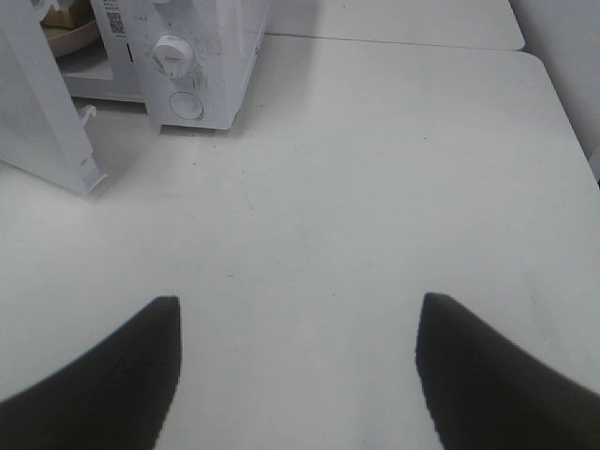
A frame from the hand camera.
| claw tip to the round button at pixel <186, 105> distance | 43.0 cm. |
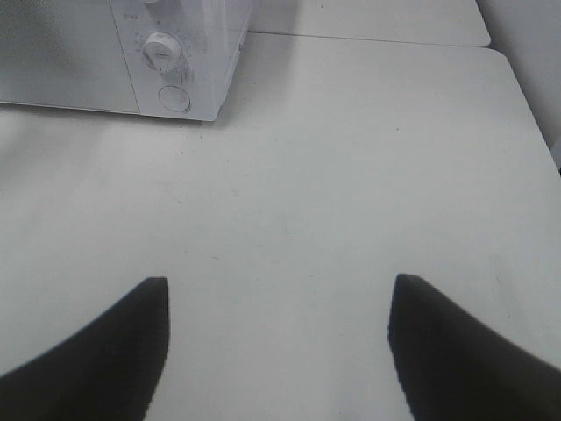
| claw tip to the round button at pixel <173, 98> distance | 43.0 cm. |
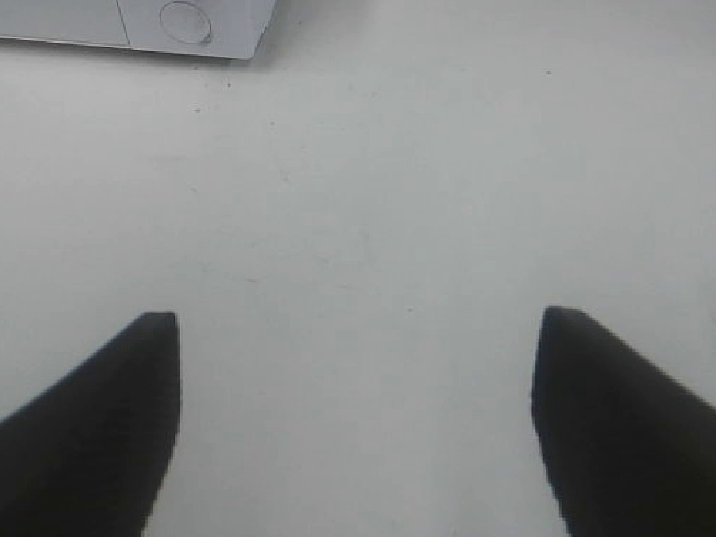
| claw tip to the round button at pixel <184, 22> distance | 43.0 cm. |
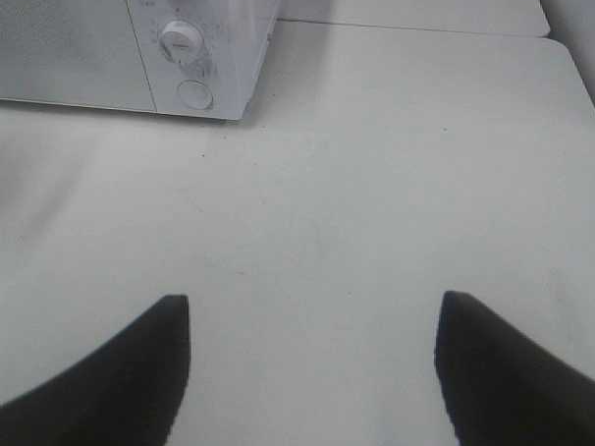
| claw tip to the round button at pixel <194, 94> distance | 43.0 cm. |
